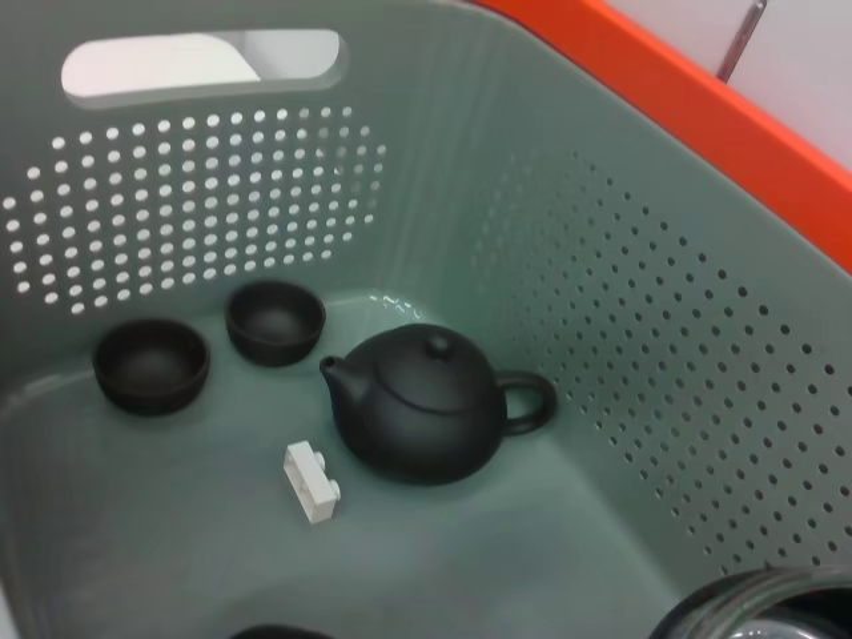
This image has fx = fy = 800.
| the small white block @ (313, 483) span | 37 mm |
| the dark teapot @ (424, 421) depth value | 358 mm |
